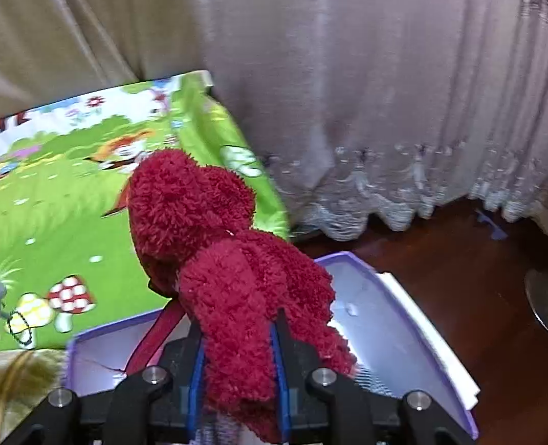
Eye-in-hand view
Q: Is the spot at pixel x=344, y=183 nearer the camera than the red plush toy @ x=232, y=273 is?
A. Yes
B. No
A: B.
Q: Ranking the spot at pixel x=58, y=136 and the spot at pixel x=13, y=241 by distance from the camera, which comes out farther?
A. the spot at pixel x=58, y=136
B. the spot at pixel x=13, y=241
A: A.
Q: checking depth order, the spot at pixel x=48, y=365 or the spot at pixel x=89, y=27 nearer the camera?
A. the spot at pixel x=89, y=27
B. the spot at pixel x=48, y=365
A: B.
Q: how far apart the red plush toy @ x=232, y=273 and the spot at pixel x=58, y=136
A. 16.7 inches
B. 27.5 inches
A: B.
